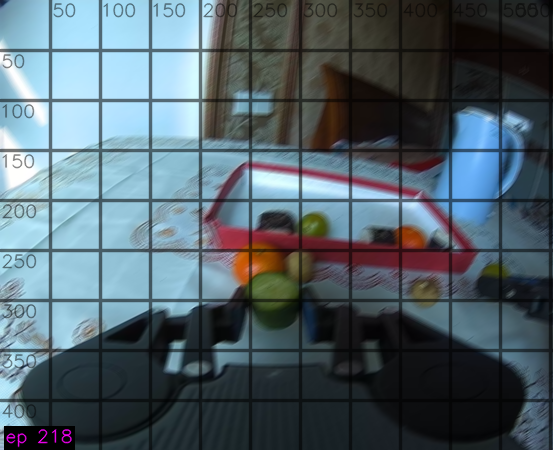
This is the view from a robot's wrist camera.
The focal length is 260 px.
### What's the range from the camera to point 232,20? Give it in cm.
about 71.1 centimetres

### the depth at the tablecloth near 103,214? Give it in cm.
about 28.3 centimetres

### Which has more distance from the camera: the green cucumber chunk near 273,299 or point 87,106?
point 87,106

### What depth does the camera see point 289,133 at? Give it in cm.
about 122.4 centimetres

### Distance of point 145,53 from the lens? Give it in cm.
about 65.1 centimetres

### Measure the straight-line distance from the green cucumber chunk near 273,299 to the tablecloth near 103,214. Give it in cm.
about 27.1 centimetres

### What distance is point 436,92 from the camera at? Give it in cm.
about 212.5 centimetres

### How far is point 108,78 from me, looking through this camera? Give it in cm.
about 62.4 centimetres

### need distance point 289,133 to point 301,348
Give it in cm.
about 119.6 centimetres

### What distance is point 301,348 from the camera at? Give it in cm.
about 16.8 centimetres

